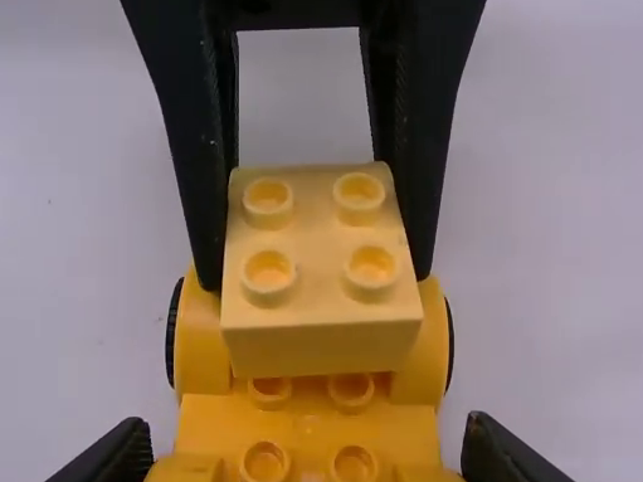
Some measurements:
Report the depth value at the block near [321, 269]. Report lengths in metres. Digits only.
0.087
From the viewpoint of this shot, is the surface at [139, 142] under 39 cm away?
yep
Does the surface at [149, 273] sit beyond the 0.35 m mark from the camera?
nope
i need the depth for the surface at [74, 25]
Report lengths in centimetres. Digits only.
24.7
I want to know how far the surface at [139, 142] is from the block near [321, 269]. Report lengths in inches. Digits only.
5.0
